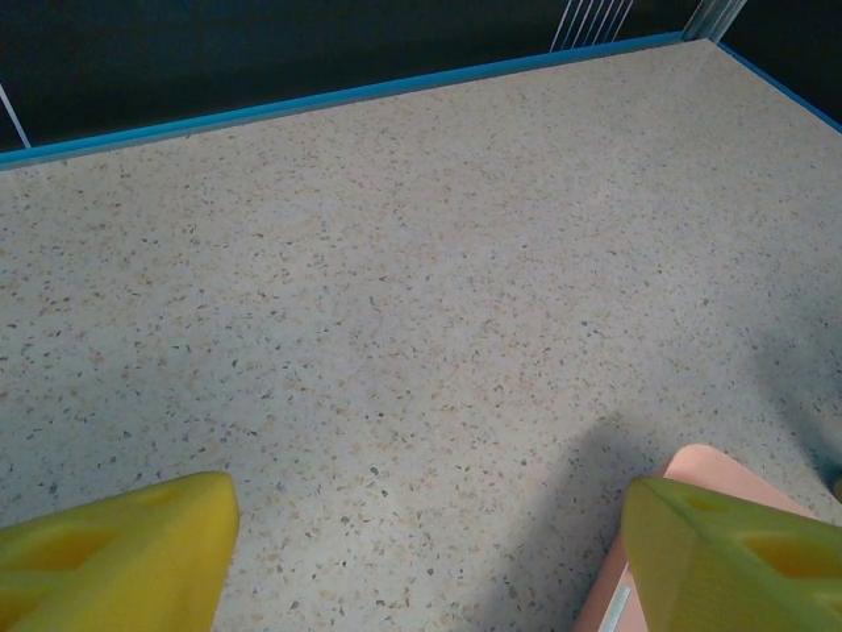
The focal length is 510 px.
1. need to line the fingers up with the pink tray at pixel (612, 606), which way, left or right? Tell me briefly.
For alignment with the pink tray at pixel (612, 606), the direction of travel is right.
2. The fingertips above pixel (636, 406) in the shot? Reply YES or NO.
NO.
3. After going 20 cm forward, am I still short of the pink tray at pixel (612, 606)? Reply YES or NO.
NO
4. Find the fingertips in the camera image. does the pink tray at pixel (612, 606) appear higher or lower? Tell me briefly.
The pink tray at pixel (612, 606) is lower in the camera image.
